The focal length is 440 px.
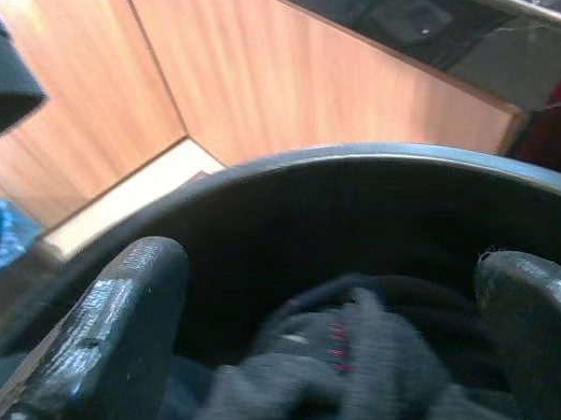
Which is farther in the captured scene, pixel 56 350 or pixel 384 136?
pixel 384 136

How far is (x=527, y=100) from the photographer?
0.396 m

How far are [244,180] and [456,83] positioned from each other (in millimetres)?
351

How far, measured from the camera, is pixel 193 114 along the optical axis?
1.128 m

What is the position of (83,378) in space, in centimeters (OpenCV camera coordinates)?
(-2.6, 2.2, 5.8)

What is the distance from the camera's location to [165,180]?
3.863ft

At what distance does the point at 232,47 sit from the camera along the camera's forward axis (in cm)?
81.0

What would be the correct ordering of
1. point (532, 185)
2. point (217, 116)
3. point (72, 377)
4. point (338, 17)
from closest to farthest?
point (72, 377) → point (532, 185) → point (338, 17) → point (217, 116)

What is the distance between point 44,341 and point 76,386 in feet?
0.038

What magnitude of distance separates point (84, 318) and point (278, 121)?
78.3 centimetres

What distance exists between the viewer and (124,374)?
66mm

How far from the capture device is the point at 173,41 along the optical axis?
988 mm

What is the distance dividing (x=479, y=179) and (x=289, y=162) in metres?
0.077

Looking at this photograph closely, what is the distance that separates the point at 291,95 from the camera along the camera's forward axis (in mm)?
743

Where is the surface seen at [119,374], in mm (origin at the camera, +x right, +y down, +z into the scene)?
(-24, 24, 64)

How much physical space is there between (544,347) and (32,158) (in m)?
1.156

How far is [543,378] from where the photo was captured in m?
0.075

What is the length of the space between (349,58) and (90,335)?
0.563 meters

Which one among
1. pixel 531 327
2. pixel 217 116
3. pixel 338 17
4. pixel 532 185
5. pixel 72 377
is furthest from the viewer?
pixel 217 116

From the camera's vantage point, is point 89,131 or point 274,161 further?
point 89,131

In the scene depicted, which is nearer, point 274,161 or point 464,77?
point 274,161

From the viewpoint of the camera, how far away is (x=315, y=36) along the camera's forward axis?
0.602 meters

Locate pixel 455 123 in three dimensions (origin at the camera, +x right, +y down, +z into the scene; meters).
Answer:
(0.195, -0.097, 0.479)
